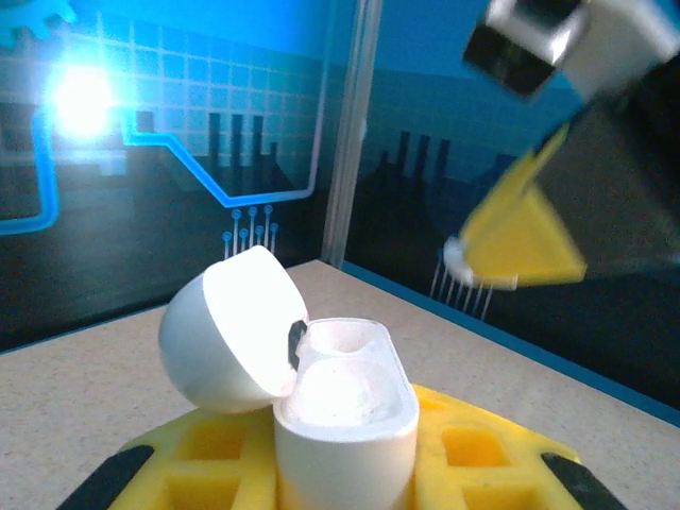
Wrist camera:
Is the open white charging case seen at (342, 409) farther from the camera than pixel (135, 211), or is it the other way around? pixel (135, 211)
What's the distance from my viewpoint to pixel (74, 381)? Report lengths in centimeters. 47.2
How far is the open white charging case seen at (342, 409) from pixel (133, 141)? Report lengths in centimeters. 60.6
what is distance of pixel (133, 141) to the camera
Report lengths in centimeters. 56.3
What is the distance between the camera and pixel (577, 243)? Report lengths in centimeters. 13.8
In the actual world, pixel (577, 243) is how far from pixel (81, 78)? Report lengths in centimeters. 56.9
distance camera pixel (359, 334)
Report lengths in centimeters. 8.9
